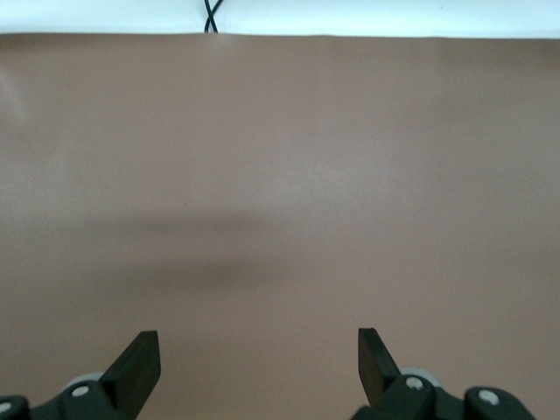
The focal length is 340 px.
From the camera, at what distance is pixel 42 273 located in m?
0.566

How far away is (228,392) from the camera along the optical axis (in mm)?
585

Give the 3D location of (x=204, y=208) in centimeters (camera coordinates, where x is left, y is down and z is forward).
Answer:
(13.1, -0.5, 57.1)

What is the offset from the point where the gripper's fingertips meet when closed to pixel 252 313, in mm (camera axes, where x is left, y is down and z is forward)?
(40, 116, 417)

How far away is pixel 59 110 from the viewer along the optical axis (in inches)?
21.99

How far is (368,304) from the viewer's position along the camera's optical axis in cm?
58.6

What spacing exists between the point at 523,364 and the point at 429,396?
2.188ft

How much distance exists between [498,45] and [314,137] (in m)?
0.355

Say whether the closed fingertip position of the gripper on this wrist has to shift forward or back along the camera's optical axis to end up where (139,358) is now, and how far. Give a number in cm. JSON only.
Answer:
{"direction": "back", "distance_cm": 3.5}

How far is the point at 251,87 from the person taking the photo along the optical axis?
1.857 ft

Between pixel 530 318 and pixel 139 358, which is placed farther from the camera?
pixel 530 318

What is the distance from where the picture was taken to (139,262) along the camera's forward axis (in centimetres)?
57.2

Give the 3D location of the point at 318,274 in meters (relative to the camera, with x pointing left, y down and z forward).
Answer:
(-0.061, 0.108, 0.582)

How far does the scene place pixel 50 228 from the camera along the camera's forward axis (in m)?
0.564

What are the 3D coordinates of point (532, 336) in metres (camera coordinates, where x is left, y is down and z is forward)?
(-0.444, 0.222, 0.596)

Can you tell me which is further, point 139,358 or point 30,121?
point 30,121

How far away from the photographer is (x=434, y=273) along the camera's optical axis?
0.587 m

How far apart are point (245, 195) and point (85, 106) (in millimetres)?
305

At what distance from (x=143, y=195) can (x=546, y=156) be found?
69.7 centimetres

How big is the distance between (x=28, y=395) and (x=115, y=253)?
0.925 feet

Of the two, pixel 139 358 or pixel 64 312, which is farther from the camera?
pixel 64 312

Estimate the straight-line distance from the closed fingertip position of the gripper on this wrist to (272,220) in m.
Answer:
0.414

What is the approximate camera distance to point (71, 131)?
0.560m

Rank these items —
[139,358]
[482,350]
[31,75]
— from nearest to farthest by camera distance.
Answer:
1. [139,358]
2. [31,75]
3. [482,350]

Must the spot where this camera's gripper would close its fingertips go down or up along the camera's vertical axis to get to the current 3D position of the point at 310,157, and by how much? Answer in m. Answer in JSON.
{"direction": "up", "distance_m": 0.151}

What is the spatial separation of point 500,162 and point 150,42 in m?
0.630

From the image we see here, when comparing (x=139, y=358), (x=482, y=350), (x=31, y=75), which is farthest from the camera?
(x=482, y=350)
